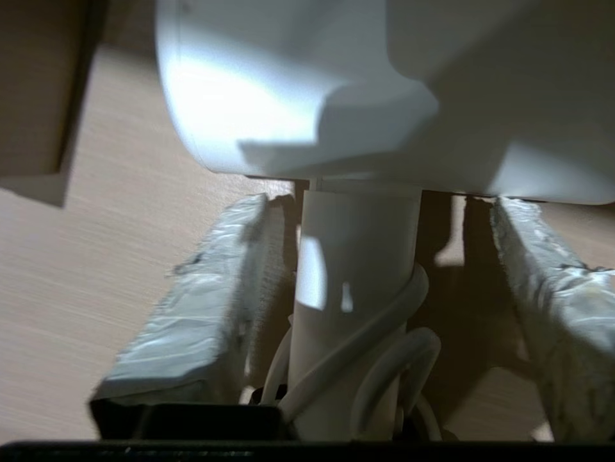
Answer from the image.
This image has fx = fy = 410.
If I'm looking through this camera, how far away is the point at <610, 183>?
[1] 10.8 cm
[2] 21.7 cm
[1]
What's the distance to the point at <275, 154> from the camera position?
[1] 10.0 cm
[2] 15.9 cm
[1]
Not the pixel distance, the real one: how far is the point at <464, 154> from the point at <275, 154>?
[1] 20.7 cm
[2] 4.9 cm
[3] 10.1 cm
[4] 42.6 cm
[2]
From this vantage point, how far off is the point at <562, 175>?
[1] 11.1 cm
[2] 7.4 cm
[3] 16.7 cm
[1]
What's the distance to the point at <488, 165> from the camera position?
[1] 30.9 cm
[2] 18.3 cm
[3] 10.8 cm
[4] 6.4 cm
[3]
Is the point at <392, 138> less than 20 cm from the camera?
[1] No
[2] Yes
[2]
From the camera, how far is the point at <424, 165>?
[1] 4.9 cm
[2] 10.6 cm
[2]
